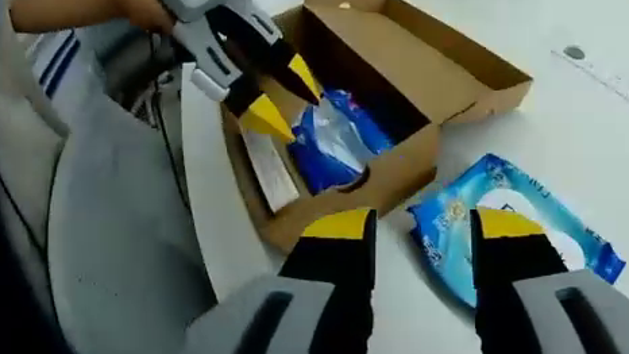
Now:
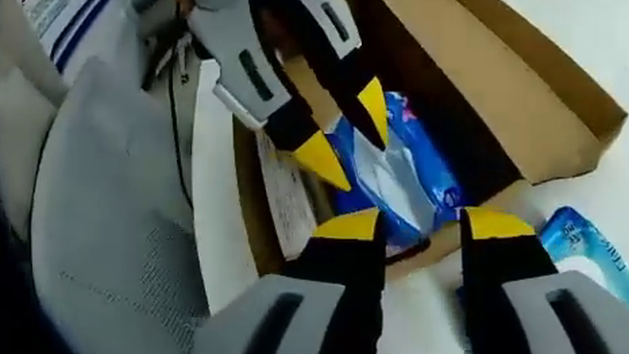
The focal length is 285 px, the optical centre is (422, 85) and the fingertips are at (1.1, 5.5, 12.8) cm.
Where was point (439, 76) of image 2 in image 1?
[373, 73]
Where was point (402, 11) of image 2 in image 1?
[341, 30]
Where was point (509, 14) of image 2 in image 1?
[428, 20]
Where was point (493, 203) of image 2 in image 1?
[413, 142]
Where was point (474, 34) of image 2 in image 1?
[400, 40]
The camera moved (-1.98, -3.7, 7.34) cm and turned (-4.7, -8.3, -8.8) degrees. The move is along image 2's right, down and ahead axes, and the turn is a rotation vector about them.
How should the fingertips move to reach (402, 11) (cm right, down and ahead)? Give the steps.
Match in image 1: (341, 30)
Lens distortion: too large to triangulate
Depth ≈ 26.4 cm
Right of the camera ≈ -1.9 cm
Down from the camera ≈ -7.1 cm
Offset = (right, down, depth) - fingertips = (-1.9, -7.1, 26.4) - (1.1, 5.5, 12.8) = (-3.0, -12.6, 13.6) cm
Between the fingers? no
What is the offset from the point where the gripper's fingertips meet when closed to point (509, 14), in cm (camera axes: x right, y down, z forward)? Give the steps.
Match in image 1: (428, 20)
Lens distortion: too large to triangulate
Depth ≈ 32.3 cm
Right of the camera ≈ 10.4 cm
Down from the camera ≈ -8.6 cm
Offset = (right, down, depth) - fingertips = (10.4, -8.6, 32.3) - (1.1, 5.5, 12.8) = (9.3, -14.1, 19.5) cm
Between the fingers? no
